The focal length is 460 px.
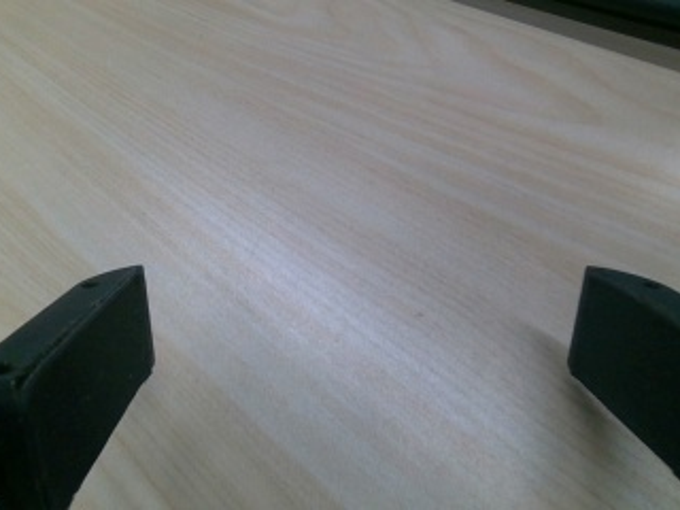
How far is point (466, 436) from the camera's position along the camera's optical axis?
10.0cm

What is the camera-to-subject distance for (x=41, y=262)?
5.19 inches

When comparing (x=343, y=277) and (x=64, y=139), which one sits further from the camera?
(x=64, y=139)

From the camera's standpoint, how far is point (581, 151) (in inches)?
5.47

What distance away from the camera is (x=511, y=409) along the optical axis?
0.102 metres

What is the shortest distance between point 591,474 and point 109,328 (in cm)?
9.7

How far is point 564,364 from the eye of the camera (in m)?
0.107

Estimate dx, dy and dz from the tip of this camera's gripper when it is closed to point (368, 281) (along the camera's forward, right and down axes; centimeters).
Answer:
(0.8, 0.4, -0.2)

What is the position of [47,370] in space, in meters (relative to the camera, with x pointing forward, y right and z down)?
(0.060, -0.039, 0.016)

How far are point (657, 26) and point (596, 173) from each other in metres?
0.069

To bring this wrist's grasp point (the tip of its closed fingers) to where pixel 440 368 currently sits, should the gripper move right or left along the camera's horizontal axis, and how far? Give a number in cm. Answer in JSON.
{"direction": "right", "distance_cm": 2.0}

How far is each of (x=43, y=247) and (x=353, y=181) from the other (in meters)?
0.096

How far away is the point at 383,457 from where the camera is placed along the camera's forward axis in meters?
0.098

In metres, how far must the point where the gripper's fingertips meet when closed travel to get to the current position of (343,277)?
0.010

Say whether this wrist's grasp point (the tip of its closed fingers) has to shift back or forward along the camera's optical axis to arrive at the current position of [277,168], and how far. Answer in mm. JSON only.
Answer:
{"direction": "forward", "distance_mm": 32}

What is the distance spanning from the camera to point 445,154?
14.3 centimetres

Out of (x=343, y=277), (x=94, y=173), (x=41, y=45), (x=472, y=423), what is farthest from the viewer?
(x=41, y=45)

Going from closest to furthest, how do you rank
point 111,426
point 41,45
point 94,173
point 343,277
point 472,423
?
point 111,426
point 472,423
point 343,277
point 94,173
point 41,45

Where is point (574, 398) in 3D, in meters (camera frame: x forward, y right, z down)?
(0.103, 0.051, 0.031)

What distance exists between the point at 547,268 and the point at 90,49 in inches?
7.74

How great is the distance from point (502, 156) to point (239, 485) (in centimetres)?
11.4

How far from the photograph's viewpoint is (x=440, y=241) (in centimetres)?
12.6

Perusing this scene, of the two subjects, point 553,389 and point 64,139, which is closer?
point 553,389

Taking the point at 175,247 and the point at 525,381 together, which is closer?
the point at 525,381

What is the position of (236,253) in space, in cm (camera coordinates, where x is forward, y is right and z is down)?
(12.9, -2.9, 0.0)

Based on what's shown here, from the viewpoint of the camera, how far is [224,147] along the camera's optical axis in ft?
0.497

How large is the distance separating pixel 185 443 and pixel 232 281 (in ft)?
0.137
